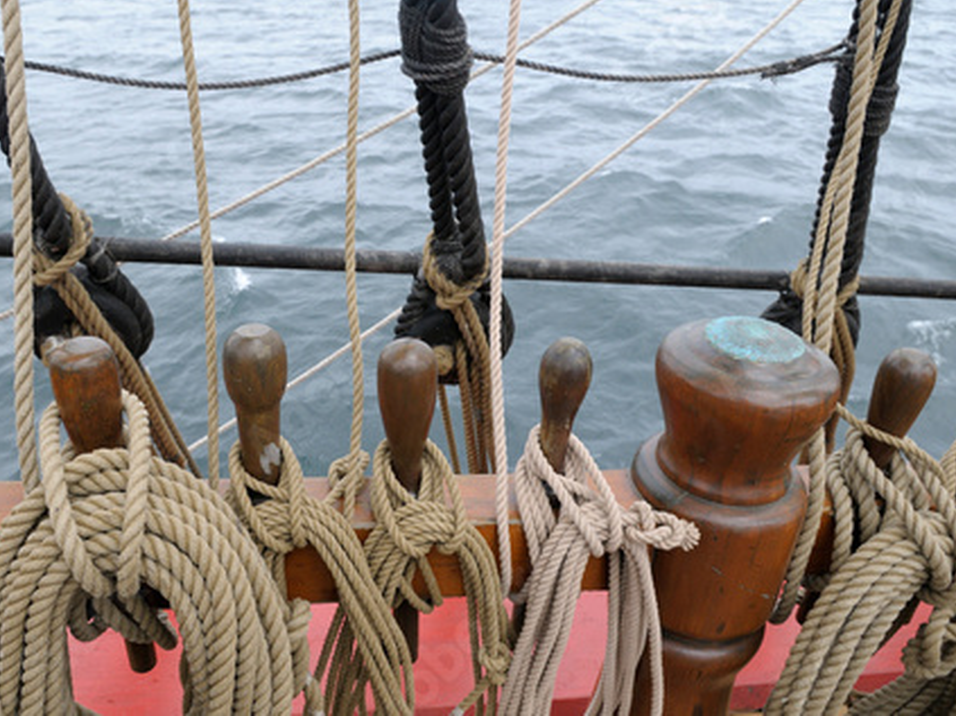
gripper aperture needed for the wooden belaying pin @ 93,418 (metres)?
0.064 metres.
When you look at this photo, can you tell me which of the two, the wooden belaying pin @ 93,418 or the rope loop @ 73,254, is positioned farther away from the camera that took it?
The rope loop.
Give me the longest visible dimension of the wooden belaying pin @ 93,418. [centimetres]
37.5 centimetres.
